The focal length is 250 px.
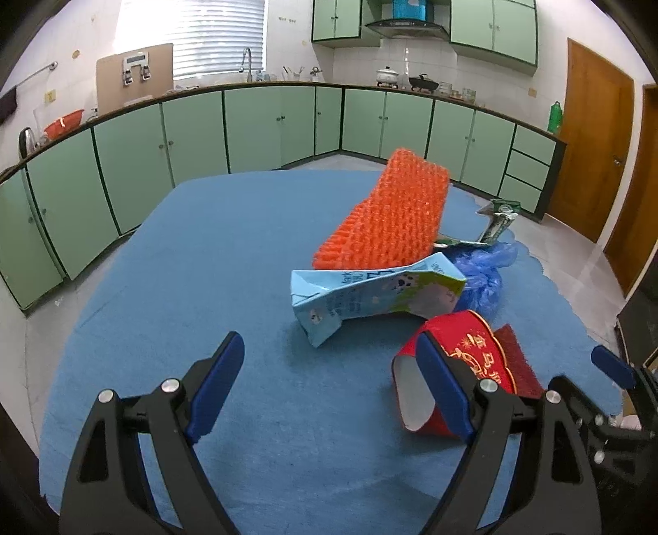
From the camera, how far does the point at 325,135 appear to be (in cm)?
225.7

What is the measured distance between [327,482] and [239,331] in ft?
0.430

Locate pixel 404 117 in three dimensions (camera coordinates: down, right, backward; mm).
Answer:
(-1391, 665, -1945)

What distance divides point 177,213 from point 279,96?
5.798ft

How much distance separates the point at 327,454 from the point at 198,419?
0.323 feet

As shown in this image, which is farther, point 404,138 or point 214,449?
point 404,138

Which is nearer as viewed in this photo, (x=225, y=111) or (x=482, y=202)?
(x=225, y=111)

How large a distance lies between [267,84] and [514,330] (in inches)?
78.99

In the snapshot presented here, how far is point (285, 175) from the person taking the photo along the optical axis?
0.461 m

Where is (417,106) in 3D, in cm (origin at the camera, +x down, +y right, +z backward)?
(-145.3, 76.0, -181.2)

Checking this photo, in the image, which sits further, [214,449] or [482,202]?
[482,202]

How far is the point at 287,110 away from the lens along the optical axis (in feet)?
5.658

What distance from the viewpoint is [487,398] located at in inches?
2.41

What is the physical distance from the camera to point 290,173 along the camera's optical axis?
46.6 centimetres

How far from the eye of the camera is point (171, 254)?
26.1cm

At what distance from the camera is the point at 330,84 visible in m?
1.963

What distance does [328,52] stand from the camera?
228.1cm
